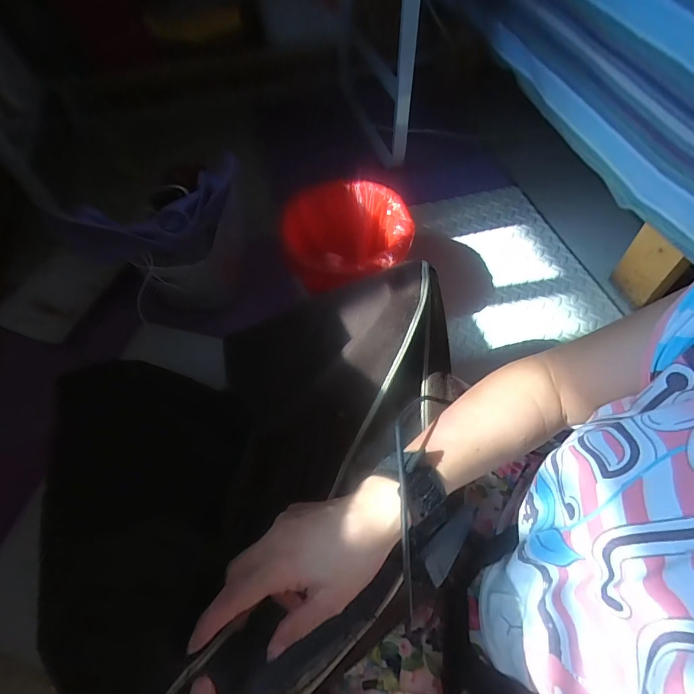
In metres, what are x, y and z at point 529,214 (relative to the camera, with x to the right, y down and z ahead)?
(0.377, -0.274, 0.851)

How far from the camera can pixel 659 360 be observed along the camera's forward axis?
264 mm

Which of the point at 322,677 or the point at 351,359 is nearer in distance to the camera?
the point at 322,677

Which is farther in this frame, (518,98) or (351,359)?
(518,98)

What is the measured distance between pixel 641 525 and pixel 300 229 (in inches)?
25.16

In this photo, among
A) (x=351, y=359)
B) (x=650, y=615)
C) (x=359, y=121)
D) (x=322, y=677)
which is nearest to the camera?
(x=650, y=615)

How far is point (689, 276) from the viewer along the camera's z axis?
66.4 centimetres

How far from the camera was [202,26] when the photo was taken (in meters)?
0.817

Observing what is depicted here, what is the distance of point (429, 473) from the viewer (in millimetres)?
314

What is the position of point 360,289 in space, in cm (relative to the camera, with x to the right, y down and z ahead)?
(1.5, -6.3, 44.7)

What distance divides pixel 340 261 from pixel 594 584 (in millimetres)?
614

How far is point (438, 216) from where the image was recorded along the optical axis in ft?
2.809

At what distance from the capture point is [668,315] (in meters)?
0.262

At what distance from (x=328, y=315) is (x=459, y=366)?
0.328 meters

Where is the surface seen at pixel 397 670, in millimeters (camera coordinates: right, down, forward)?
(50, 318, 404)

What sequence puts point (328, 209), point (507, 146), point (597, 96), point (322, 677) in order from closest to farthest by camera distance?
1. point (322, 677)
2. point (597, 96)
3. point (328, 209)
4. point (507, 146)

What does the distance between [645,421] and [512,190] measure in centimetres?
74.6

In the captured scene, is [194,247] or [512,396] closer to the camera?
[512,396]

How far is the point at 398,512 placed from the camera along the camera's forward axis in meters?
0.302

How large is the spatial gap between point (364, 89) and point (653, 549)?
38.87 inches

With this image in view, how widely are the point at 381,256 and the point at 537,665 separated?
0.488m

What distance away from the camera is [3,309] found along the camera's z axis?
721 mm

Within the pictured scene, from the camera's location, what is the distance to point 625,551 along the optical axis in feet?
0.781
